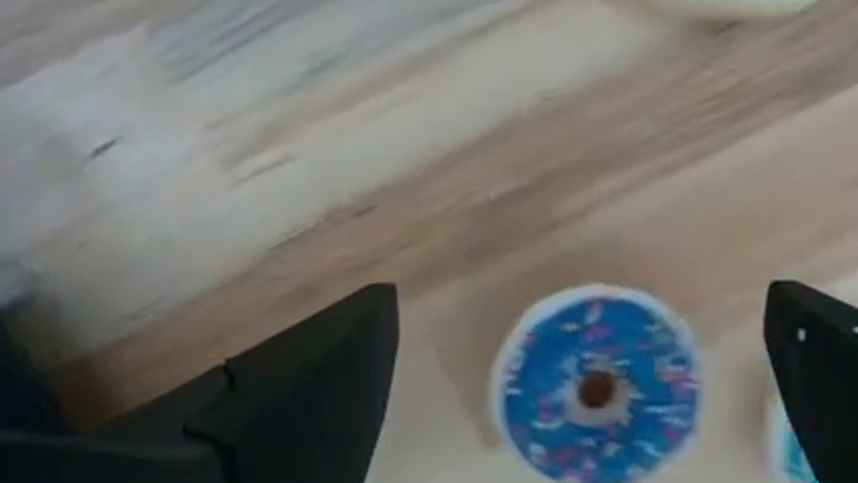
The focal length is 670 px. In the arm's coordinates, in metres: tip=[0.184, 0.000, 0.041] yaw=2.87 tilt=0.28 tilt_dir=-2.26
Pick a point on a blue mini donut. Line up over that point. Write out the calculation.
Blue mini donut: pixel (601, 333)
Spot straight below the gripper: (542, 257)
Gap right in the image ≈ 0.012 m
Gap up in the image ≈ -0.015 m
Image right, in the arm's axes = (cos(yaw), sin(yaw)) = (cos(2.87), sin(2.87)) = (-0.963, 0.268)
Image up, in the arm's axes = (-sin(yaw), cos(yaw)) = (-0.268, -0.963)
Move = gap right × image right + gap up × image up = 0.012 × (-0.963, 0.268) + (-0.015) × (-0.268, -0.963) = (-0.008, 0.018) m
New position = tip + move = (0.184, 0.000) + (-0.008, 0.018) = (0.176, 0.018) m
Length of the move = √((-0.008)² + 0.018²) = 0.01970 m
Lined up to begin with (within 0.02 m)? 0.01970 < 0.02, so yes
